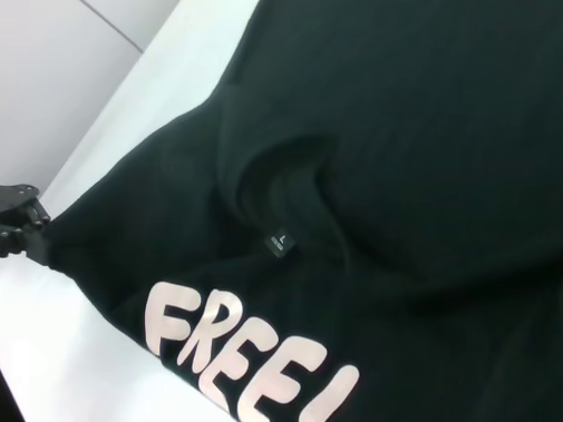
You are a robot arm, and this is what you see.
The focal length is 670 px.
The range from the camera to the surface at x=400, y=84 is 41.7 cm.
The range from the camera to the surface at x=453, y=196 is 35.1 cm.
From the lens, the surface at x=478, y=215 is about 33.6 cm away.
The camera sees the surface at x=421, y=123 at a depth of 38.9 cm.
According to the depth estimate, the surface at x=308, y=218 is 40.2 cm from the camera.
